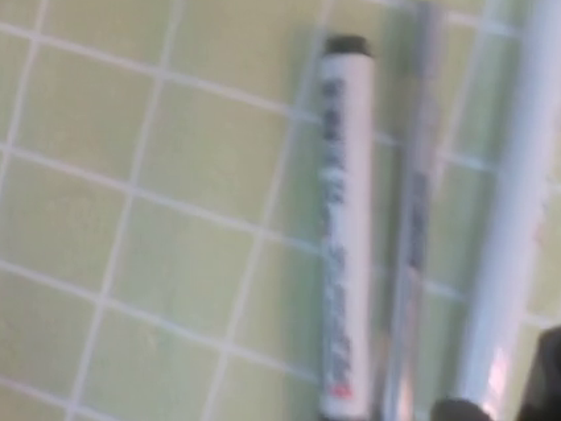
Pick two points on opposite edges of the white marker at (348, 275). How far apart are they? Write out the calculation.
True span ≈ 1.3 cm
Edge pixels: (325, 275), (368, 275)
Span in the image = 368 - 325 = 43 px
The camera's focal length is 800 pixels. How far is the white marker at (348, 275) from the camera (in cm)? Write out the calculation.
Depth = focal length · true span / span in the image = 800 · 1.3 / 43 = 24.2 cm
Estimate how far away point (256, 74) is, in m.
0.262
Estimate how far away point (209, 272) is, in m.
0.270
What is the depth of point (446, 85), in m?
0.249
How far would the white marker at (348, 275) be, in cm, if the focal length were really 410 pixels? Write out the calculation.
Depth = focal length · true span / span in the image = 410 · 1.3 / 43 = 12.4 cm
